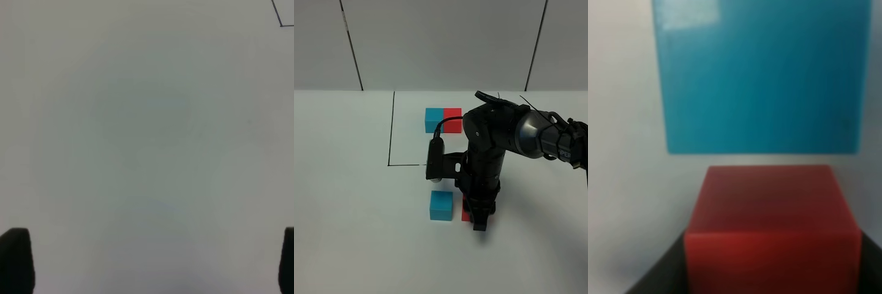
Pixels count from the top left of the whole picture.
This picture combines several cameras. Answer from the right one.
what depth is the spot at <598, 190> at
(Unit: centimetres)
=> Around 13.9 cm.
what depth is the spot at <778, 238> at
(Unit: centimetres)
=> Around 9.8 cm.
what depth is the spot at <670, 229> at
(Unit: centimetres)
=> Around 14.4 cm.
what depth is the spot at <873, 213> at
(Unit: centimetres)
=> Around 13.7 cm.
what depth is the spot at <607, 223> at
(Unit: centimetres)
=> Around 14.3 cm.
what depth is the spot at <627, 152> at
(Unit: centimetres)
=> Around 13.4 cm.
